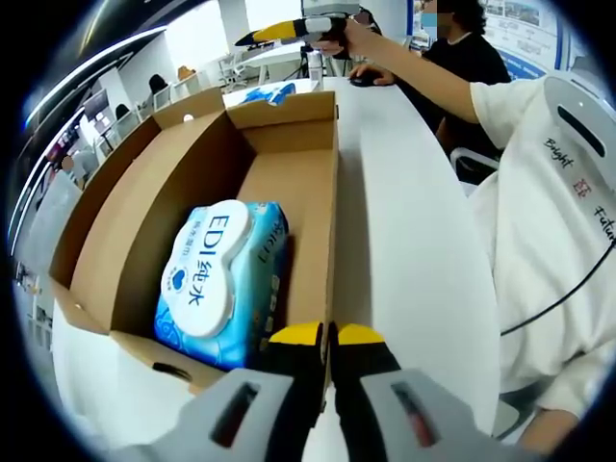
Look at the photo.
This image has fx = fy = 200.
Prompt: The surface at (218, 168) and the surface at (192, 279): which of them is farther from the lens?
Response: The surface at (218, 168)

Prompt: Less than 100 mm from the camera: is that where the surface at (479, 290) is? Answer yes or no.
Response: No

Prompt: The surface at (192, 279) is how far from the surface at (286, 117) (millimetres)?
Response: 221 mm

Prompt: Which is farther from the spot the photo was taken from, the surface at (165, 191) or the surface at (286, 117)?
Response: The surface at (286, 117)

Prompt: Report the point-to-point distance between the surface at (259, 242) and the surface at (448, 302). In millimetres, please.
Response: 178 mm

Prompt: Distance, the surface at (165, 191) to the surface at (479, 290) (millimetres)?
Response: 324 mm

